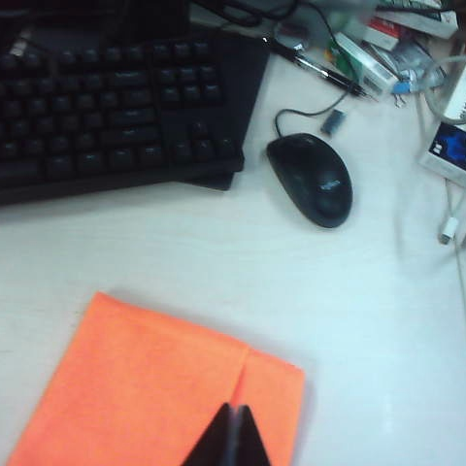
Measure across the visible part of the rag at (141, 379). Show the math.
Physical size ≈ 17.9 cm
Edge pixels: (51, 379), (303, 379)
Size in the image = 303 − 51 = 252 px
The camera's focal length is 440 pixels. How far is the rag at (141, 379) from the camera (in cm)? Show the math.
Distance from the camera = focal length × physical size ÷ size in the image = 440 × 17.9 ÷ 252 = 31.3 cm
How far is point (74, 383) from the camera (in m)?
0.309
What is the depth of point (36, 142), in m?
0.362
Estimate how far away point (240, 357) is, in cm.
33.3
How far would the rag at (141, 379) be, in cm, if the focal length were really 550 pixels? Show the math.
Distance from the camera = focal length × physical size ÷ size in the image = 550 × 17.9 ÷ 252 = 39.1 cm
